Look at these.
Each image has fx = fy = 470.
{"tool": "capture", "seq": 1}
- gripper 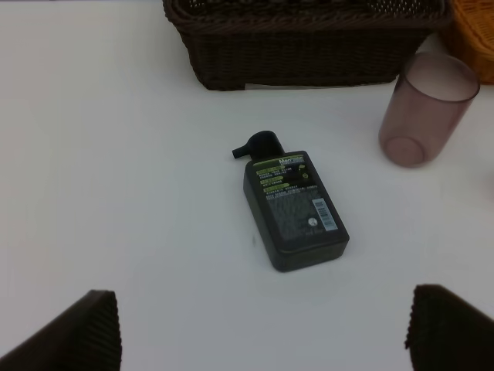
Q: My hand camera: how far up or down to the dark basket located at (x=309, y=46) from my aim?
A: Up: 19 millimeters
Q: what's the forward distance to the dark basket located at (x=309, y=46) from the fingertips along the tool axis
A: 399 millimeters
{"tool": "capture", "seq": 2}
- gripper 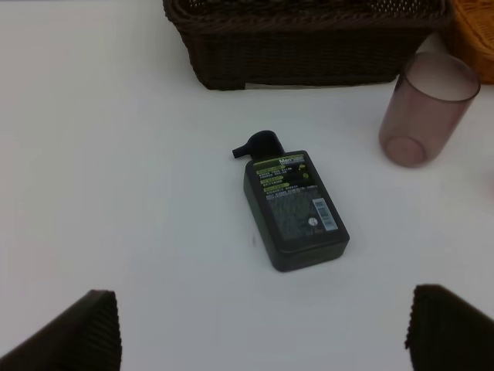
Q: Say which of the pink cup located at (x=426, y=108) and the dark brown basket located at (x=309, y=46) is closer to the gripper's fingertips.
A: The pink cup
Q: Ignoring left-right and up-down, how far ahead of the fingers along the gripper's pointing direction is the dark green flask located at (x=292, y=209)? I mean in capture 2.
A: 253 millimeters
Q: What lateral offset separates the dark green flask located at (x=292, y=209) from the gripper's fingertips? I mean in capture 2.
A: Right: 34 millimeters
